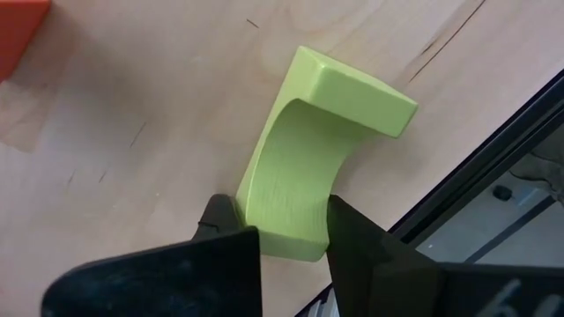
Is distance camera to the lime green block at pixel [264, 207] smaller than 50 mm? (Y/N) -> N
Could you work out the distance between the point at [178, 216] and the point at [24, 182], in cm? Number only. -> 5.1
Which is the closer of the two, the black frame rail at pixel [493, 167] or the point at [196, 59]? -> point at [196, 59]
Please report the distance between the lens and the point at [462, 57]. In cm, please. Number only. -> 9.2
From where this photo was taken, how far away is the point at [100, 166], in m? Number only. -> 0.095
